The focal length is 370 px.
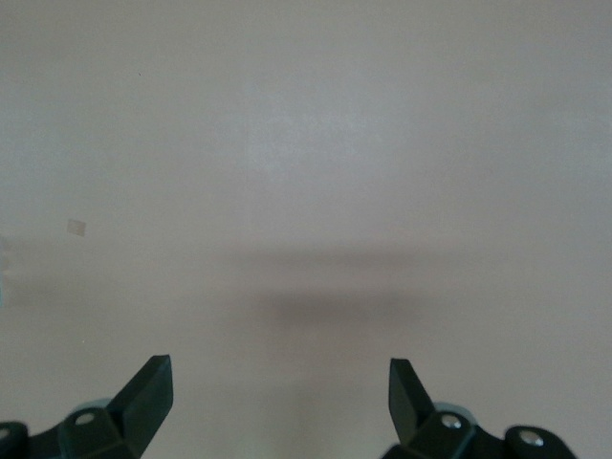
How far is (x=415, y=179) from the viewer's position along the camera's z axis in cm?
56.3

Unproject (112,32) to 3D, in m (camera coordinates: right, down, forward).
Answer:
(-0.295, -0.300, 0.552)

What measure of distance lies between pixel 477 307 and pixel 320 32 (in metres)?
0.485

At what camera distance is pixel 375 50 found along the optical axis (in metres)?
0.541

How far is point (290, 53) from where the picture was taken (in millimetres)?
546

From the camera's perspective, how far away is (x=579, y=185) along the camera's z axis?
55.4cm

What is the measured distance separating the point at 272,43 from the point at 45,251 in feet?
1.614

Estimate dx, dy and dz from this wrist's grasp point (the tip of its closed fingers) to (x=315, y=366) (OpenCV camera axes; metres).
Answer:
(0.022, 0.163, 0.441)

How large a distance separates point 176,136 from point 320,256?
0.291 meters

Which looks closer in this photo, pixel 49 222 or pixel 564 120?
pixel 564 120

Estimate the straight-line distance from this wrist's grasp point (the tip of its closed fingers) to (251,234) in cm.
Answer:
42.9

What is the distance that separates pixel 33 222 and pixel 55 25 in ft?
1.004

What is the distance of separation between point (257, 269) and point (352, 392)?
25.7 cm

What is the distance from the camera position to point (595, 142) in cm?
54.5

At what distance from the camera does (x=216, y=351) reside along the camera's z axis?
0.608 m

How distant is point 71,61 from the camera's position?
56.0 cm

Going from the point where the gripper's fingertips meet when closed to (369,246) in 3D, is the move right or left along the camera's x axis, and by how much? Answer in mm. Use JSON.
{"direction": "right", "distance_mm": 106}

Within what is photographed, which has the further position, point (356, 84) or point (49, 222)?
point (49, 222)

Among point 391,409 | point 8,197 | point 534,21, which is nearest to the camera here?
point 391,409

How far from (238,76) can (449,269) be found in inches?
17.27

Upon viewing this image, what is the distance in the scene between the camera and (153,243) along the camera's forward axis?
1.938 feet

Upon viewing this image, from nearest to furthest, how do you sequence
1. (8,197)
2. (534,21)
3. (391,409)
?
(391,409)
(534,21)
(8,197)

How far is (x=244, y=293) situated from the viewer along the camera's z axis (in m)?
0.595

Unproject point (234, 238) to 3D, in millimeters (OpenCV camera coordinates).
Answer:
(-116, 12, 585)

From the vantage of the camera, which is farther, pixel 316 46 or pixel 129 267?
pixel 129 267

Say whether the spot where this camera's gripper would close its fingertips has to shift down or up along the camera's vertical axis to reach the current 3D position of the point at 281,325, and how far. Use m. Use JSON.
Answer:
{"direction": "down", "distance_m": 0.093}

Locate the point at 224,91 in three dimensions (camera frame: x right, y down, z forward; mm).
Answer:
(-127, -211, 557)
